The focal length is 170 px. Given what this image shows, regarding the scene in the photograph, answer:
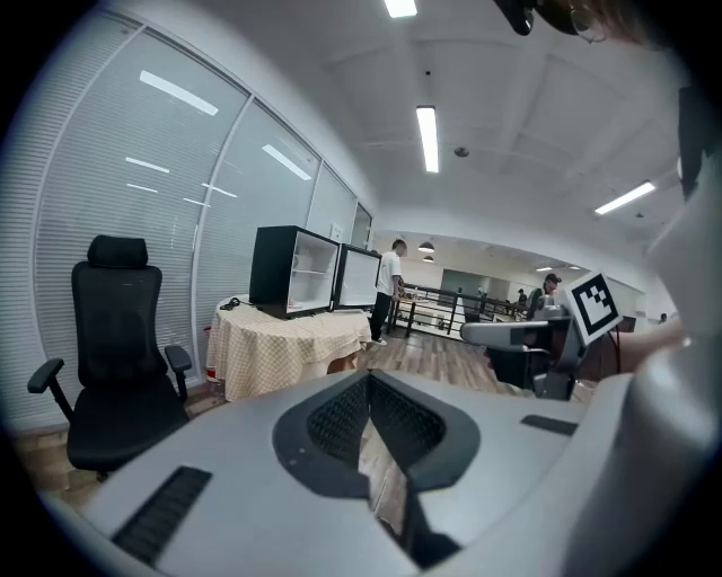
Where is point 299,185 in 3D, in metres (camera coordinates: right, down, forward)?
(-0.687, -1.123, 1.628)

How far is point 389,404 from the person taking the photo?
0.273 ft

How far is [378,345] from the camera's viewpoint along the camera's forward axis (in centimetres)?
253.0

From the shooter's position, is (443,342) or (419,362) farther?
(443,342)

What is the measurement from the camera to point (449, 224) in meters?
3.174

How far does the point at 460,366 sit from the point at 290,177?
3175 mm

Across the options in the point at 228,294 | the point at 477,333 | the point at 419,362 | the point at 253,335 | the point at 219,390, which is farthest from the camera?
the point at 419,362

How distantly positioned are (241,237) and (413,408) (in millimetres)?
1602

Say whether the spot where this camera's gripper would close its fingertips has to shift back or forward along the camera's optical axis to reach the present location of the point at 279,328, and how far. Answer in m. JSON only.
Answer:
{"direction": "forward", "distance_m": 0.612}

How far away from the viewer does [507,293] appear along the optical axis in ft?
11.604

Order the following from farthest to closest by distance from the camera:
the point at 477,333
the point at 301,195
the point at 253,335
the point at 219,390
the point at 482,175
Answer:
the point at 482,175 > the point at 301,195 > the point at 219,390 > the point at 253,335 > the point at 477,333

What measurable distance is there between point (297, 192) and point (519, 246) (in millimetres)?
3990

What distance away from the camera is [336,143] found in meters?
1.976

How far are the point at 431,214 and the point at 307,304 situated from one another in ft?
10.877

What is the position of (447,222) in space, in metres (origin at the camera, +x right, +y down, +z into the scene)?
(1.743, -1.365, 3.189)

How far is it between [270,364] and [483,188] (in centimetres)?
429.7

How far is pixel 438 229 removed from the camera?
327.4cm

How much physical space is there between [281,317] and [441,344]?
3.018m

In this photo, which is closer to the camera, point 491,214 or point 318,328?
point 318,328

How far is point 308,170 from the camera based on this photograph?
1689 millimetres

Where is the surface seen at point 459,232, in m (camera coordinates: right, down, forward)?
(1.974, -1.141, 3.120)

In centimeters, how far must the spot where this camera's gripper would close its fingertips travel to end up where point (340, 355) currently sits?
76.3

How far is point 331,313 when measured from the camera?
1150 millimetres

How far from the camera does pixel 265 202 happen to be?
4.340 ft

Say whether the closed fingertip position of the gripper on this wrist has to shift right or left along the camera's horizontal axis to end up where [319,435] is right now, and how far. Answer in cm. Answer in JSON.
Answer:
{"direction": "left", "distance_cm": 2.7}

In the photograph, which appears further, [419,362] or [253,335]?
[419,362]

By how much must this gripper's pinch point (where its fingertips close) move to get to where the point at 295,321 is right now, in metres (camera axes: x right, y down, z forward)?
(-0.362, 0.121, 0.738)
